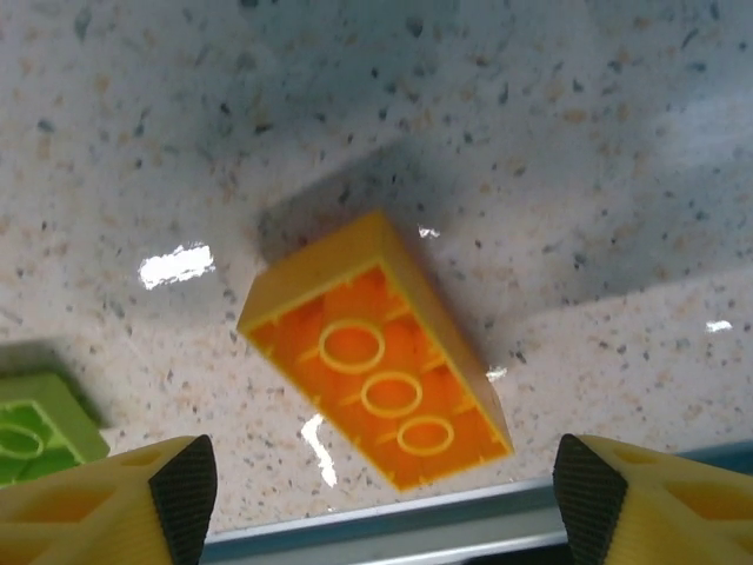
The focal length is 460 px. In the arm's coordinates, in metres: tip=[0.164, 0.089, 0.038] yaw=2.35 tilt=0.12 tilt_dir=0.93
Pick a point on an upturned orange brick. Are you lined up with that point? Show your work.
Upturned orange brick: at (382, 371)
Where the gripper would land: (383, 419)
Gap right in the image ≈ 0.000 m
Gap up in the image ≈ 0.014 m
Image right, in the arm's axes = (cos(yaw), sin(yaw)) = (cos(2.35), sin(2.35)) = (-0.703, 0.711)
Image up, in the arm's axes = (-sin(yaw), cos(yaw)) = (-0.711, -0.703)
Move = gap right · image right + gap up · image up = 0.000 · (-0.703, 0.711) + 0.014 · (-0.711, -0.703) = (-0.010, -0.010) m
Target = tip + move = (0.164, 0.089) + (-0.010, -0.010) = (0.154, 0.079) m
Distance to move = √((-0.010)² + (-0.010)²) = 0.014 m
Lined up (within 0.02 m)? 0.014 < 0.02, so yes
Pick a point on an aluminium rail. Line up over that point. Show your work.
Aluminium rail: at (388, 536)
Where the gripper would land: (383, 419)
Gap right in the image ≈ 0.003 m
Gap up in the image ≈ -0.114 m
Image right, in the arm's axes = (cos(yaw), sin(yaw)) = (cos(2.35), sin(2.35)) = (-0.703, 0.711)
Image up, in the arm's axes = (-sin(yaw), cos(yaw)) = (-0.711, -0.703)
Move = gap right · image right + gap up · image up = 0.003 · (-0.703, 0.711) + (-0.114) · (-0.711, -0.703) = (0.079, 0.082) m
Target = tip + move = (0.164, 0.089) + (0.079, 0.082) = (0.243, 0.171) m
Distance to move = √(0.079² + 0.082²) = 0.114 m
Lined up to begin with (within 0.02 m)? 0.114 ≥ 0.02, so no
